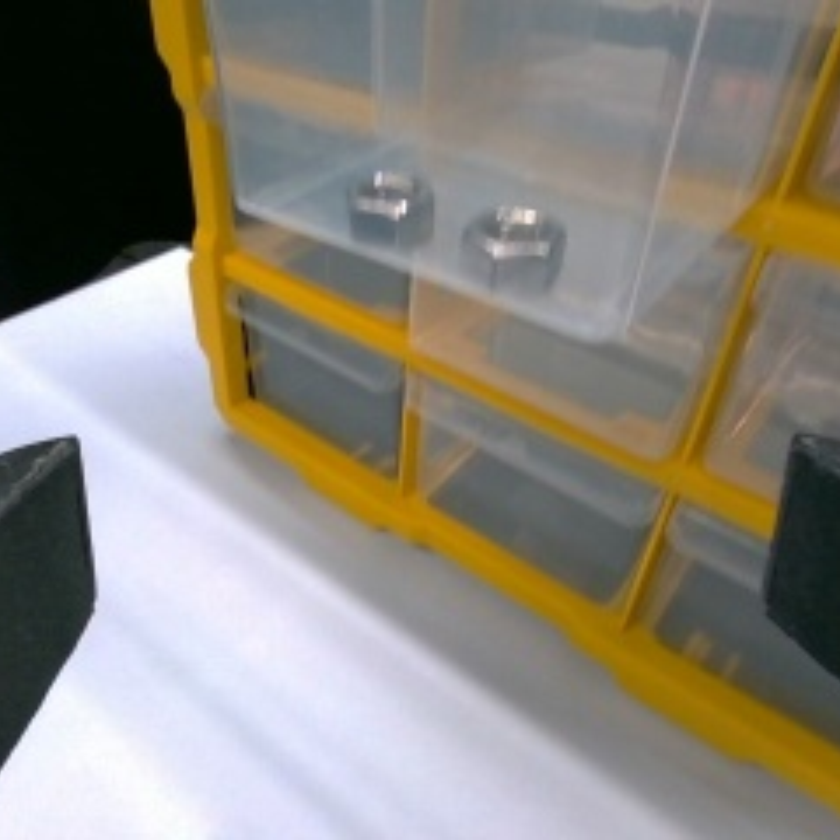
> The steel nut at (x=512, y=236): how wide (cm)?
2.2
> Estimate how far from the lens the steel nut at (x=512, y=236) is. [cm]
15.9
